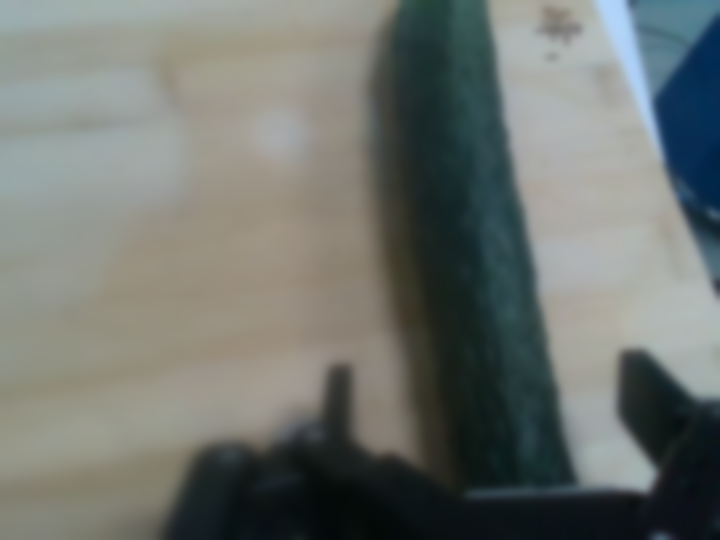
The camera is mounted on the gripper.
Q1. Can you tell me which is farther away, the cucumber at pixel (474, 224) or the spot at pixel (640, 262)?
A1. the spot at pixel (640, 262)

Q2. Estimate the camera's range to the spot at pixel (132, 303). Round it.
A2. approx. 22 cm

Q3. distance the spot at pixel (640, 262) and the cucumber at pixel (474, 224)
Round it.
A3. approx. 8 cm

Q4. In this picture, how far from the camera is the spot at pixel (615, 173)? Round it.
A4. approx. 26 cm

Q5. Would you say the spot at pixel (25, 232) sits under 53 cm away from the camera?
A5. yes

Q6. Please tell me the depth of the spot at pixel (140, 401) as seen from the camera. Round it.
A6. approx. 21 cm

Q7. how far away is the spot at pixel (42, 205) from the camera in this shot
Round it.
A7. approx. 23 cm

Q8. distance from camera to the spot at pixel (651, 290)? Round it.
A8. approx. 24 cm

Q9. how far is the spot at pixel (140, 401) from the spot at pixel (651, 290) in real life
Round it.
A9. approx. 18 cm

